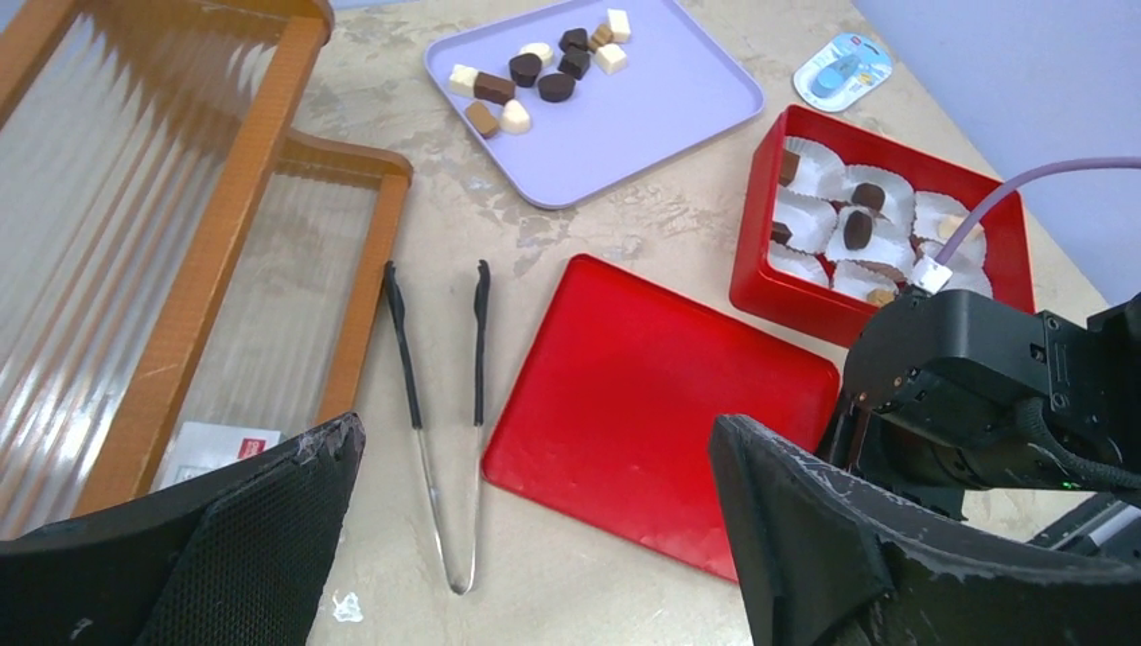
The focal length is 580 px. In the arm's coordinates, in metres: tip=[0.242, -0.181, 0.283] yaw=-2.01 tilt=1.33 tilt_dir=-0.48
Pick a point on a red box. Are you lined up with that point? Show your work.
Red box: pixel (778, 296)
Spot straight below the gripper: (493, 555)
Error right in the image: about 0.212 m
Error up in the image: about 0.198 m
Image right, in the arm's axes = (cos(yaw), sin(yaw)) = (cos(-2.01), sin(-2.01)) = (-0.425, -0.905)
Image up, in the arm's axes = (-sin(yaw), cos(yaw)) = (0.905, -0.425)
Move = error right * image right + error up * image up = 0.212 * (-0.425, -0.905) + 0.198 * (0.905, -0.425) = (0.089, -0.276) m
Goal = tip + move = (0.242, -0.181) + (0.089, -0.276) = (0.331, -0.457) m
Distance to move = sqrt(0.089^2 + (-0.276)^2) = 0.290 m
Lined up (within 0.02 m)? 0.290 >= 0.02, so no
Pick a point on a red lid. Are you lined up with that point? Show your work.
Red lid: pixel (643, 364)
Spot straight below the gripper: (493, 555)
Error right in the image: about 0.107 m
Error up in the image: about 0.145 m
Image right, in the arm's axes = (cos(yaw), sin(yaw)) = (cos(-2.01), sin(-2.01)) = (-0.425, -0.905)
Image up, in the arm's axes = (-sin(yaw), cos(yaw)) = (0.905, -0.425)
Move = error right * image right + error up * image up = 0.107 * (-0.425, -0.905) + 0.145 * (0.905, -0.425) = (0.086, -0.158) m
Goal = tip + move = (0.242, -0.181) + (0.086, -0.158) = (0.328, -0.339) m
Distance to move = sqrt(0.086^2 + (-0.158)^2) = 0.180 m
Lined up (within 0.02 m)? 0.180 >= 0.02, so no
